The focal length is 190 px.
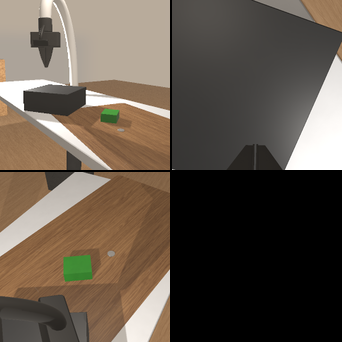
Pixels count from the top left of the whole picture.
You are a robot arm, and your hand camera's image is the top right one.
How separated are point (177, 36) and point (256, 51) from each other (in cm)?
7.2

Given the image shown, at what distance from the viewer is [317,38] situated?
169 millimetres

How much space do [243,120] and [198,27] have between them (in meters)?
0.100

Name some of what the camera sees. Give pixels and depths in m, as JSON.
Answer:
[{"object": "box", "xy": [213, 80], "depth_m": 0.182}]

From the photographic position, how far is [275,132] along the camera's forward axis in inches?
7.83

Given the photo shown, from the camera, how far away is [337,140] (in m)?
0.296

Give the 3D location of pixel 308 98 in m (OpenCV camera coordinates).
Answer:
(0.052, 0.013, 0.187)

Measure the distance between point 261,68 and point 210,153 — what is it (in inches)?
4.35

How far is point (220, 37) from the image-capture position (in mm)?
170

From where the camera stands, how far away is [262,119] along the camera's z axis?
0.637 ft

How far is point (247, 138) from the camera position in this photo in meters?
0.201

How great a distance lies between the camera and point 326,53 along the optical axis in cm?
17.3

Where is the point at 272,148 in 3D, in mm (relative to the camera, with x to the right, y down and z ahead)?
(17, 70, 205)

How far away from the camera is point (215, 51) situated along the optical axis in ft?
0.570
